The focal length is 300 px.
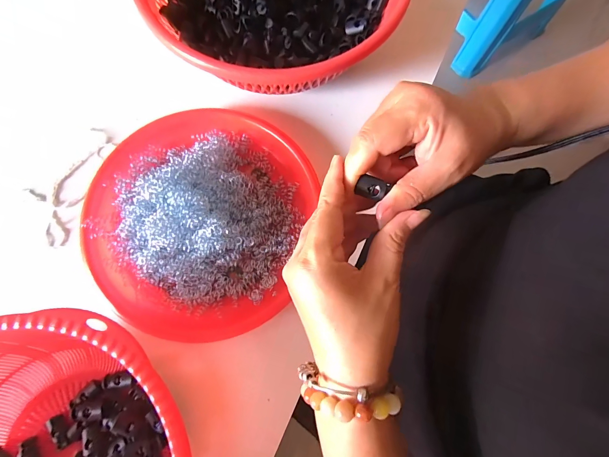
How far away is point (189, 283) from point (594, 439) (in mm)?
278

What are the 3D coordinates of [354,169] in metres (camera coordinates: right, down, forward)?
(0.032, -0.037, 0.192)

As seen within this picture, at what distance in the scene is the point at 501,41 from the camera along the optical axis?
0.853 m

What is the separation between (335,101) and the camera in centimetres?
35.1

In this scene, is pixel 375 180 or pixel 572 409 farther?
pixel 375 180

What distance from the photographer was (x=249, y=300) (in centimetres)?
29.0

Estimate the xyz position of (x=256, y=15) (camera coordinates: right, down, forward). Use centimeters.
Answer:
(-4.5, -20.0, 28.5)

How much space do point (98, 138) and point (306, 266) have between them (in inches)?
12.02

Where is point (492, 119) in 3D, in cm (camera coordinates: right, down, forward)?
(12.5, -7.2, 20.2)

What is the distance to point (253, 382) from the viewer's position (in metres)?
0.279

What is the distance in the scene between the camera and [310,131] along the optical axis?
0.345 metres

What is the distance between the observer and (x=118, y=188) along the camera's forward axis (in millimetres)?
298

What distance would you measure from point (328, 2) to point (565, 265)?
0.317m

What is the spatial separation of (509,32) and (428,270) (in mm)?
910

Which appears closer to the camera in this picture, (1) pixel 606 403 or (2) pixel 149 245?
(1) pixel 606 403

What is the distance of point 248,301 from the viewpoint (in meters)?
0.289

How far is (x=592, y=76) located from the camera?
23.0 cm

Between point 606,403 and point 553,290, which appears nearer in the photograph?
point 606,403

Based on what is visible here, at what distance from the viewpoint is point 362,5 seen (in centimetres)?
32.0

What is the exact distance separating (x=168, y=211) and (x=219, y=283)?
9.1 centimetres

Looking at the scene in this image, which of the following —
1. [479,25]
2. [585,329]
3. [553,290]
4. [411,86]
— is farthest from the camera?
[479,25]

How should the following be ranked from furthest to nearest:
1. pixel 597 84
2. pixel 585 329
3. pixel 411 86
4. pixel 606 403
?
1. pixel 597 84
2. pixel 411 86
3. pixel 585 329
4. pixel 606 403

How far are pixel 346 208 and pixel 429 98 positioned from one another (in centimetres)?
8.4
